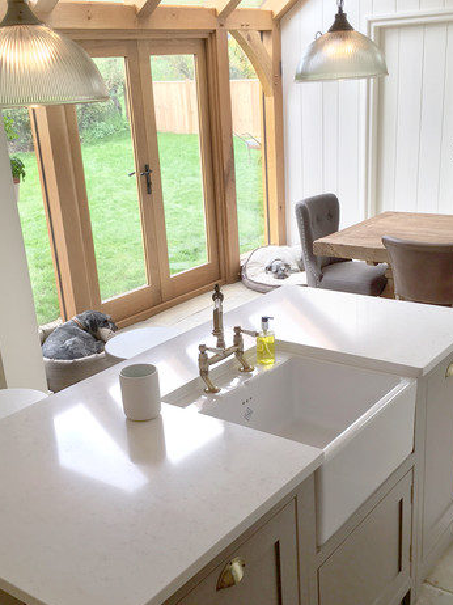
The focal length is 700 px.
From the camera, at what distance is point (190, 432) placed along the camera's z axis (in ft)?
5.96

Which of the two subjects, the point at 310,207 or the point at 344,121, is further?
the point at 344,121

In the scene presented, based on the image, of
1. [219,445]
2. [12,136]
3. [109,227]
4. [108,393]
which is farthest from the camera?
[109,227]

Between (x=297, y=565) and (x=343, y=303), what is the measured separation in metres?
1.36

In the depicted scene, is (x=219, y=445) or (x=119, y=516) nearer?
(x=119, y=516)

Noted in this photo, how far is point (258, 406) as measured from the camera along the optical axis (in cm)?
225

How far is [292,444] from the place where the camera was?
68.2 inches

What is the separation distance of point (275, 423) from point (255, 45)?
5.03 meters

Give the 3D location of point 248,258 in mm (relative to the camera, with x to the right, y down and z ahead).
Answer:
(205, -413, 6639)

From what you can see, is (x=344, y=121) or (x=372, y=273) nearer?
(x=372, y=273)

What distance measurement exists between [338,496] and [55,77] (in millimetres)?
1262

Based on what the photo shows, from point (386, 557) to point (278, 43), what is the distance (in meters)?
5.65

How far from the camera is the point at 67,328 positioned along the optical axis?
180 inches

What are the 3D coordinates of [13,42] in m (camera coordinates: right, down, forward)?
(-0.50, -0.61, 1.69)

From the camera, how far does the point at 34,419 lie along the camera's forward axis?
196 cm

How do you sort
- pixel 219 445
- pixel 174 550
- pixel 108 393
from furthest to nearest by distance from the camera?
pixel 108 393, pixel 219 445, pixel 174 550

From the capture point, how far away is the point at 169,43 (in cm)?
564

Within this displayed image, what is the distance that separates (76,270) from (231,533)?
12.8 feet

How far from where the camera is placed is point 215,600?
141 centimetres

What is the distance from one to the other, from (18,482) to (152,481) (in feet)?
1.06

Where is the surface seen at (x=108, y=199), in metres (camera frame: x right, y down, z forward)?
(-0.89, -0.77, 5.32)

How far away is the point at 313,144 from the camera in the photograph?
688 cm

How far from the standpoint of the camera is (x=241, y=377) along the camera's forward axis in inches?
88.0
